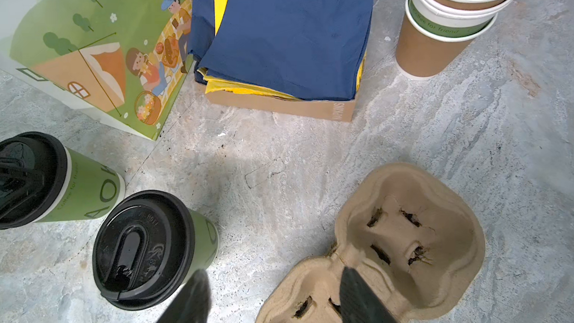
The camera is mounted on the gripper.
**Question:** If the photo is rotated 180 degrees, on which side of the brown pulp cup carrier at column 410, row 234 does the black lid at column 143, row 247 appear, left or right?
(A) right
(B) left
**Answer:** (A)

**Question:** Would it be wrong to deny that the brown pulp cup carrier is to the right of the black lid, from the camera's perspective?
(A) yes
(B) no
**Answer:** (A)

